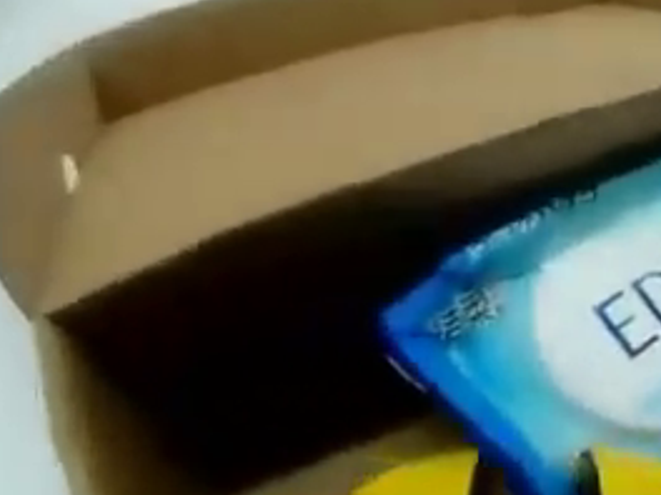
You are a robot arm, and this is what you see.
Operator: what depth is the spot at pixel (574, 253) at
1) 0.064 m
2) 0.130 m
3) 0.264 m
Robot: 2) 0.130 m
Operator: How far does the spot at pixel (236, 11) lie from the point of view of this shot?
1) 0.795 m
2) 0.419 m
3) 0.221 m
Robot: 3) 0.221 m
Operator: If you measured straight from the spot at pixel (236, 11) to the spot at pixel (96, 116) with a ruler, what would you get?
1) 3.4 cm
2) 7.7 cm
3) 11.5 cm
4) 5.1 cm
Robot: 2) 7.7 cm
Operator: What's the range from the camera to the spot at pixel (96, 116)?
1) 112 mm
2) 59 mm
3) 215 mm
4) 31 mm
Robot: 3) 215 mm
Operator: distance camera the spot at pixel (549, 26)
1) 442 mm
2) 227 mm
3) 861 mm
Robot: 2) 227 mm
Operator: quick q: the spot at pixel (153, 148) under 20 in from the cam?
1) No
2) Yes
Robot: 2) Yes
